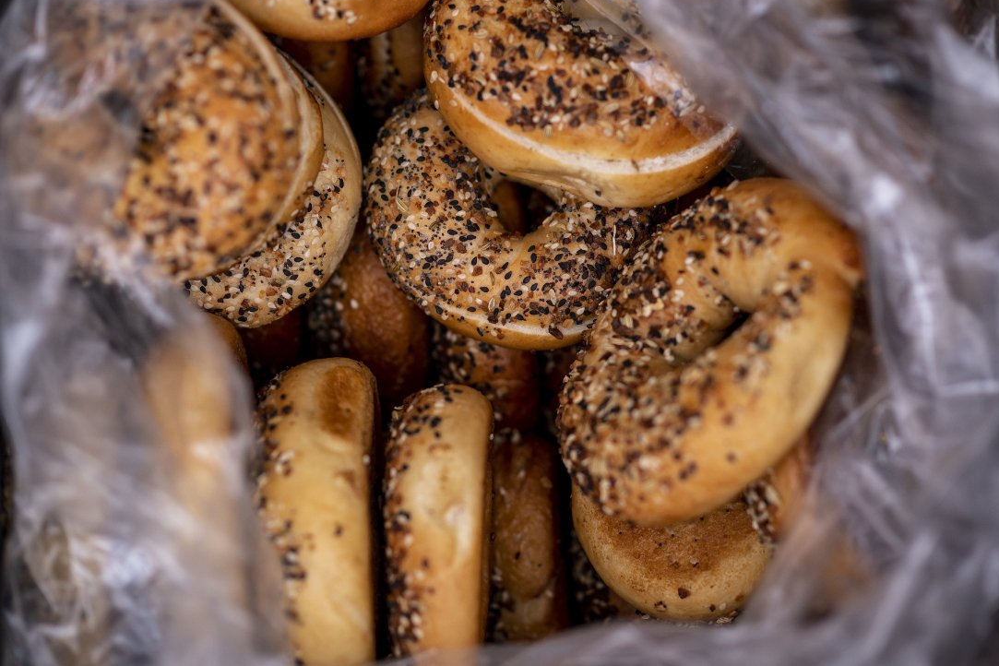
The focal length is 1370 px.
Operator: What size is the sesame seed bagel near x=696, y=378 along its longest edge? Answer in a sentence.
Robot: Along its longest axis, the sesame seed bagel near x=696, y=378 measures 11 cm.
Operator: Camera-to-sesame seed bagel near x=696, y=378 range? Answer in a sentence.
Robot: Along the camera's viewing axis, the sesame seed bagel near x=696, y=378 is 40 cm out.
